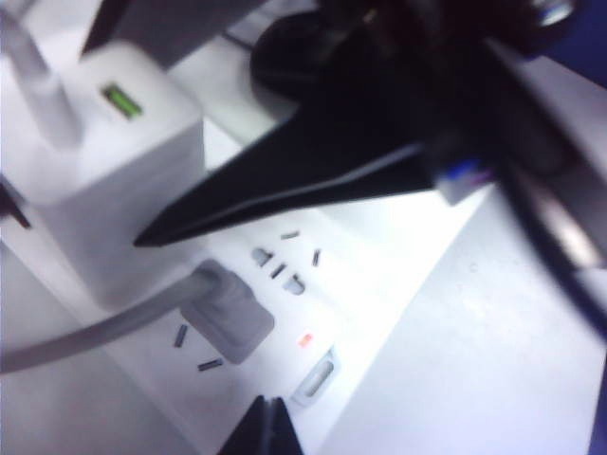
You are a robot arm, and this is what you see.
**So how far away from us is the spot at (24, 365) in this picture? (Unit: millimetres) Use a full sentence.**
From the lens, the spot at (24, 365) is about 148 mm away.

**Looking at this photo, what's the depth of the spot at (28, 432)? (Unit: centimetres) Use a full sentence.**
The estimated depth of the spot at (28, 432) from the camera is 13.8 cm.

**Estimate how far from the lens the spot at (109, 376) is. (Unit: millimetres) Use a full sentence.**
Measured from the camera, the spot at (109, 376) is 152 mm away.

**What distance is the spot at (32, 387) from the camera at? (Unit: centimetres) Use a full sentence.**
The camera is separated from the spot at (32, 387) by 14.5 cm.

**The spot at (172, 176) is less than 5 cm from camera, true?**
no

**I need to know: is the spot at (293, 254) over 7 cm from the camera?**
yes

